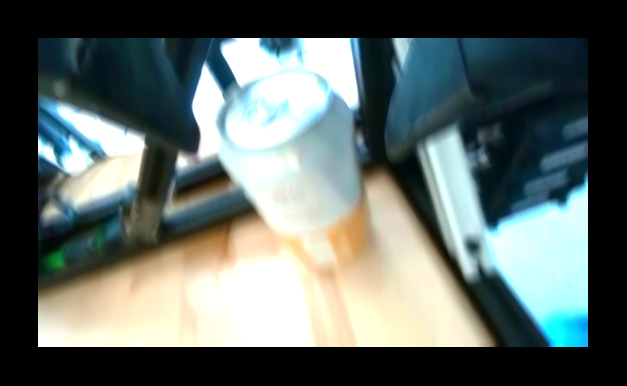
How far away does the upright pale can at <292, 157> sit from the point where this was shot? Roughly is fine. 0.13 m
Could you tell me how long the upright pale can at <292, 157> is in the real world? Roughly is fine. 0.13 m
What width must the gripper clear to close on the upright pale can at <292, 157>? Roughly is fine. 0.07 m
